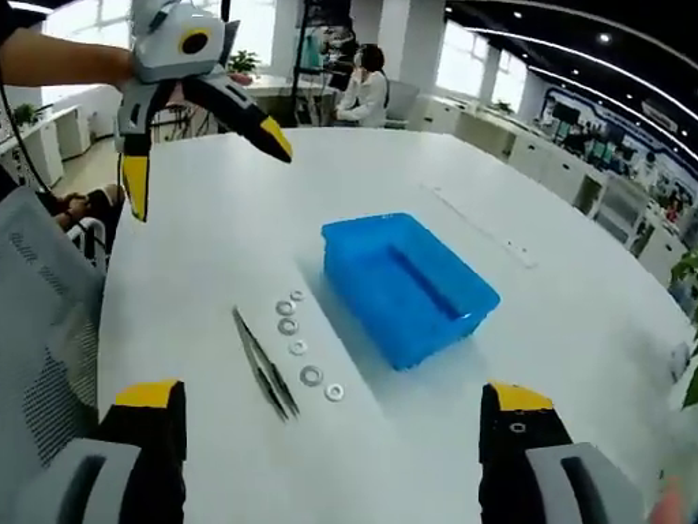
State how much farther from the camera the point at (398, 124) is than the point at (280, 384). 200.9 cm
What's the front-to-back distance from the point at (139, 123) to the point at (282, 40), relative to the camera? 285.3 cm
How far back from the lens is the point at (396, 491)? 15.5 cm
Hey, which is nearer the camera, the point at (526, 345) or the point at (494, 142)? The point at (526, 345)
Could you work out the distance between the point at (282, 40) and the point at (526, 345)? 428.3 cm
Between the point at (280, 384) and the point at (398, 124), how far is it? 241.6 cm
